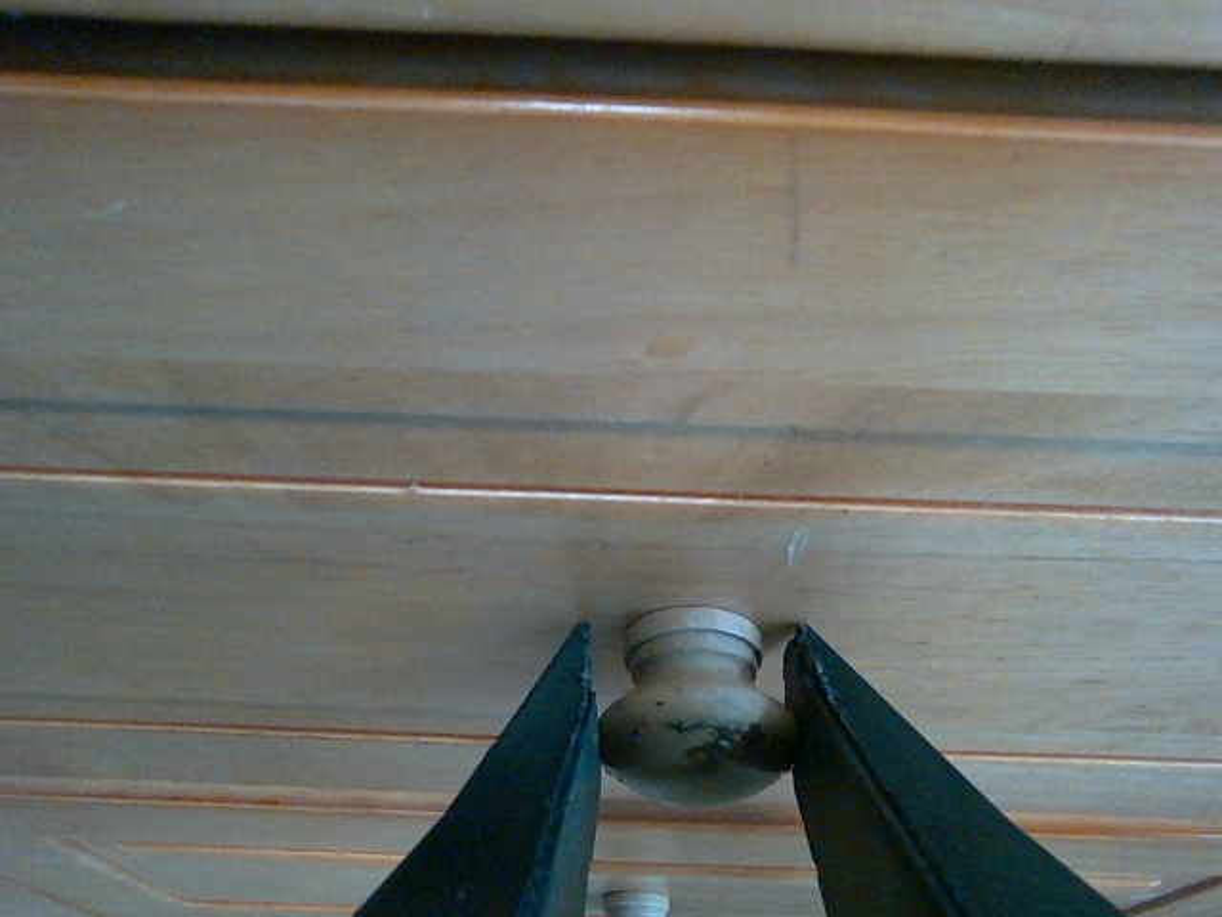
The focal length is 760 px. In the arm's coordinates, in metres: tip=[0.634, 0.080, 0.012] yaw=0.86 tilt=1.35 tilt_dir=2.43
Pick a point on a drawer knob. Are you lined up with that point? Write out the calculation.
Drawer knob: pixel (697, 709)
Where the gripper would land if lowered straight down: (672, 637)
Error right in the image: about 0.002 m
Error up in the image: about -0.014 m
Image right, in the arm's axes = (cos(yaw), sin(yaw)) = (cos(0.86), sin(0.86)) = (0.652, 0.758)
Image up, in the arm's axes = (-sin(yaw), cos(yaw)) = (-0.758, 0.652)
Move = error right * image right + error up * image up = 0.002 * (0.652, 0.758) + (-0.014) * (-0.758, 0.652) = (0.012, -0.008) m
New position = tip + move = (0.634, 0.080) + (0.012, -0.008) = (0.646, 0.072) m
Length of the move = sqrt(0.012^2 + (-0.008)^2) = 0.014 m
Lined up (within 0.02 m)? 0.014 < 0.02, so yes
